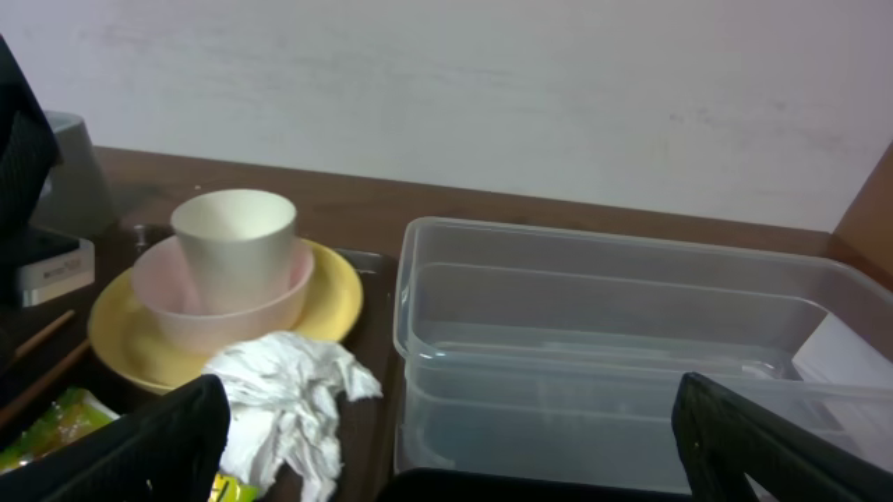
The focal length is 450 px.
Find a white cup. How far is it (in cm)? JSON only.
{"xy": [233, 223], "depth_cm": 31.7}
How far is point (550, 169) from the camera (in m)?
0.60
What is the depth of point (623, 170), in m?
0.60
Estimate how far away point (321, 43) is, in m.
0.53
